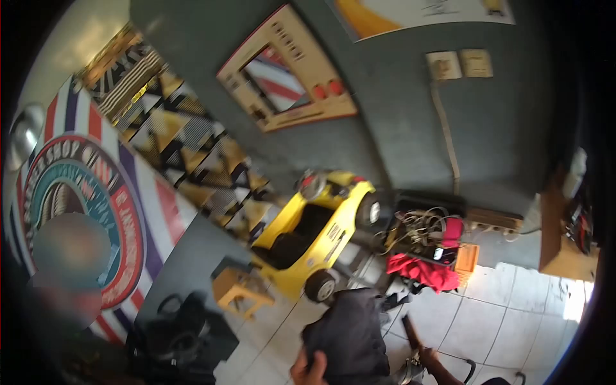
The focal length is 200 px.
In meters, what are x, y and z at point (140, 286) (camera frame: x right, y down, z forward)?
(-1.464, 0.798, 1.159)

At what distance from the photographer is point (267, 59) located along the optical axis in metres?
1.757

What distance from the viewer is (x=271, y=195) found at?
6.842 ft

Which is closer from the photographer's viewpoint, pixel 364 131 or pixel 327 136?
pixel 364 131

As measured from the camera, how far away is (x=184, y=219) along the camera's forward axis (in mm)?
1438

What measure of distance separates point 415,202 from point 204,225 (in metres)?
1.542

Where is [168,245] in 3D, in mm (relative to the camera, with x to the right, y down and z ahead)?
(-1160, 410, 1361)

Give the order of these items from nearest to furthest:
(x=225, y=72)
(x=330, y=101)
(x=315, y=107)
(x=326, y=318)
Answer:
(x=326, y=318)
(x=330, y=101)
(x=315, y=107)
(x=225, y=72)

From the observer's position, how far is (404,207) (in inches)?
35.80

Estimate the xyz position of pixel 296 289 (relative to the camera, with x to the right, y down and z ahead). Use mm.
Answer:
(-32, 372, 737)

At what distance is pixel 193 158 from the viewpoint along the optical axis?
1.517 meters

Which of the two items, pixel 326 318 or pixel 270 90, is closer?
pixel 326 318

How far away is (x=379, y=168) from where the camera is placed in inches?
34.04

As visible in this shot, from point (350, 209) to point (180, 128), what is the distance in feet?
4.847

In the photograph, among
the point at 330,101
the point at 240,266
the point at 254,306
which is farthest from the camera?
the point at 240,266

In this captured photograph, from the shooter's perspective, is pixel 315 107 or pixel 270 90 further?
pixel 270 90

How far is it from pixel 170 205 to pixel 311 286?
134.7 centimetres

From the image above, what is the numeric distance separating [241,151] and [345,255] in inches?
51.03

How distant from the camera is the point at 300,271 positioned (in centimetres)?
72.5

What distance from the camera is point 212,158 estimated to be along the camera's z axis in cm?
158.7

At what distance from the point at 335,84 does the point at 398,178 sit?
0.492 meters

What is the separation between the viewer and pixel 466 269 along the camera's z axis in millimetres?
770

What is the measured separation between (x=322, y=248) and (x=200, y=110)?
149.1 centimetres
